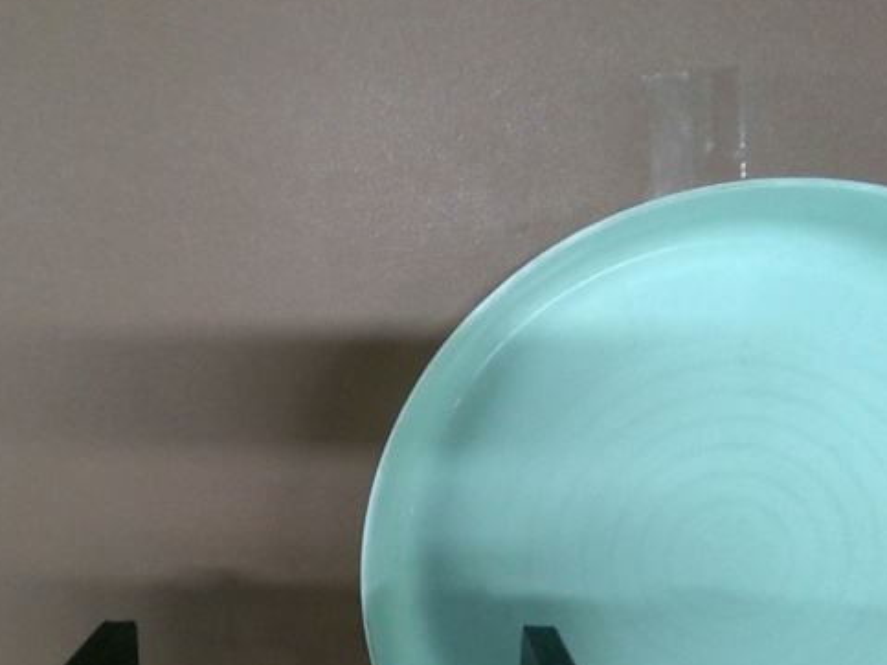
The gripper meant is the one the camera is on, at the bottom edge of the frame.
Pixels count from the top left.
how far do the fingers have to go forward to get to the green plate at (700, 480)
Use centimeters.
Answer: 1 cm
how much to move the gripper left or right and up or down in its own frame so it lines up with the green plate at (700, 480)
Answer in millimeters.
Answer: Right 88 mm / up 37 mm
